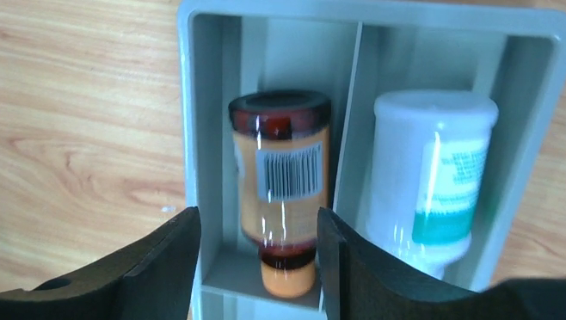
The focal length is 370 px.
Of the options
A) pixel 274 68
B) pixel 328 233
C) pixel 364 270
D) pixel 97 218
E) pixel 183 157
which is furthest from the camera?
pixel 97 218

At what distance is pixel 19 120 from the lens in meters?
0.224

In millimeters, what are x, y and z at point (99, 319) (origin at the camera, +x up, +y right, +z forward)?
(-26, -30, 60)

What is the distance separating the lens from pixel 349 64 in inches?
6.86

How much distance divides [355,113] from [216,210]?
3.67 inches

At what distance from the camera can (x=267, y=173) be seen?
153mm

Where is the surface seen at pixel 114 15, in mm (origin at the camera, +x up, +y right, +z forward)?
(74, -86, 187)

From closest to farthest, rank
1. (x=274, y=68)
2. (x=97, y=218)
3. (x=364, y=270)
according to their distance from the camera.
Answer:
(x=364, y=270) → (x=274, y=68) → (x=97, y=218)

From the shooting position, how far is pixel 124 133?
0.700 ft

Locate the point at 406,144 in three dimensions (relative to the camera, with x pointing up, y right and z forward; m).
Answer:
(0.006, 0.047, 0.142)

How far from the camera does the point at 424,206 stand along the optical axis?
5.73 inches

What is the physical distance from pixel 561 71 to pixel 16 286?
1.226 feet

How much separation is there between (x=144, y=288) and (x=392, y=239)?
110 millimetres

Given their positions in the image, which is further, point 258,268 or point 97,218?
point 97,218

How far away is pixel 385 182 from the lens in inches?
6.06

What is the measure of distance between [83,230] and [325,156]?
18.7 cm

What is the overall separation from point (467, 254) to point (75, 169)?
0.227 metres

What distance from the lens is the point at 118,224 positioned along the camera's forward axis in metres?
0.241

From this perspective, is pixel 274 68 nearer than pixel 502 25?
No

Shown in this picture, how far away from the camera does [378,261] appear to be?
89 millimetres

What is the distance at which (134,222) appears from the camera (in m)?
0.238

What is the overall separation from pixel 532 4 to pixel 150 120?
0.617 feet

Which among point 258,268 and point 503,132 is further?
point 258,268
